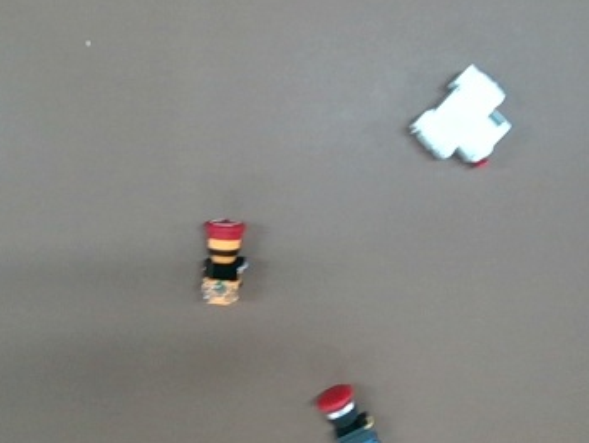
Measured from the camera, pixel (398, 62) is 61.2 centimetres away.
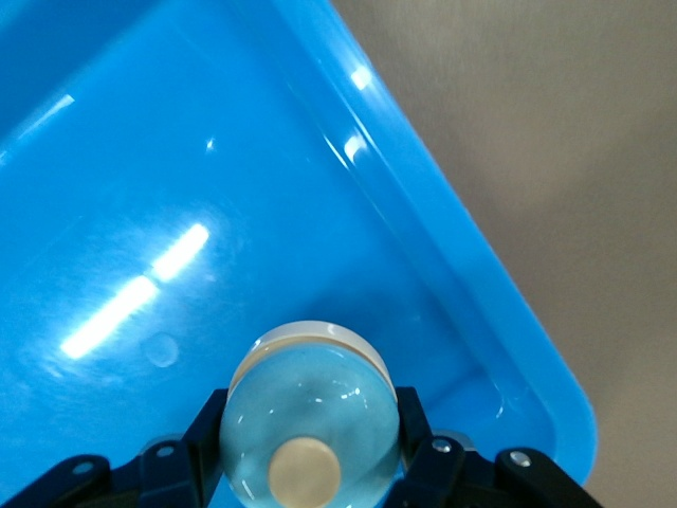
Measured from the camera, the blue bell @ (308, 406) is 11.5 centimetres away.
